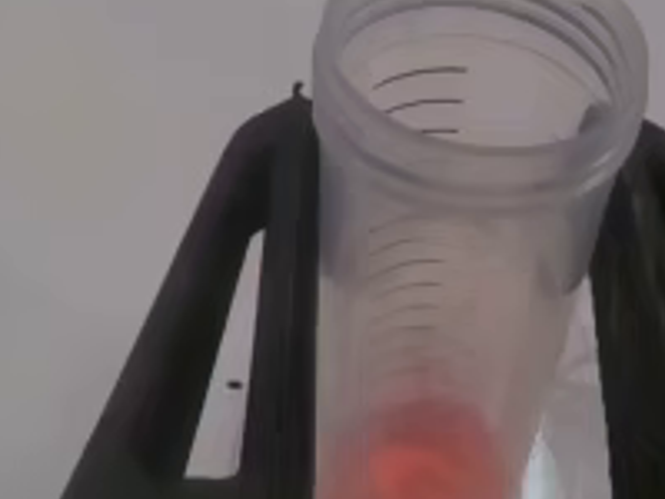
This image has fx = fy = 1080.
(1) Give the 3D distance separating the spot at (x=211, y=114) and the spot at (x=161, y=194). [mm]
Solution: That's roughly 28 millimetres.
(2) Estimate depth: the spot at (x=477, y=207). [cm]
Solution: 11 centimetres or so.
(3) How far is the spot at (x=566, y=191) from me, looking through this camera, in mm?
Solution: Looks like 108 millimetres.
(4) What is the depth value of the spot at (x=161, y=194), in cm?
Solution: Around 26 centimetres.
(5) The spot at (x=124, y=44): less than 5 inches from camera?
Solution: no
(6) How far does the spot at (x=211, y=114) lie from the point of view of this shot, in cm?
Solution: The camera is 28 centimetres from the spot at (x=211, y=114).
